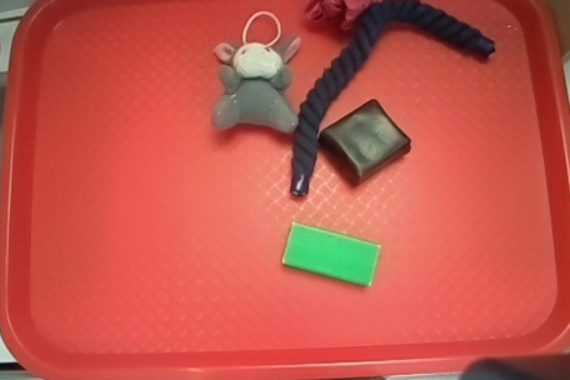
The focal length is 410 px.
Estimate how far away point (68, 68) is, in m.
0.293
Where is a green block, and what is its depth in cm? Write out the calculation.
Pixel: (331, 254)
Opposite edges: (287, 243), (377, 267)
Size in the image = √((377 − 287)² + (267 − 243)²) = 93 px
True size ≈ 6.3 cm
Distance = focal length × true size ÷ size in the image = 410 × 6.3 ÷ 93 = 27.8 cm
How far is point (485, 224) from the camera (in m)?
0.291
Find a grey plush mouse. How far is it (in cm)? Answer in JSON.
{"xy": [254, 86], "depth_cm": 26.8}
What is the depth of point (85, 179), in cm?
28.7
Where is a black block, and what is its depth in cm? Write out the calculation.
Pixel: (363, 140)
Opposite edges: (347, 114), (381, 166)
Size in the image = √((381 − 347)² + (166 − 114)²) = 62 px
True size ≈ 4.2 cm
Distance = focal length × true size ÷ size in the image = 410 × 4.2 ÷ 62 = 27.8 cm
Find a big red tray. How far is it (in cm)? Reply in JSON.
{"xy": [174, 310], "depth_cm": 28.2}
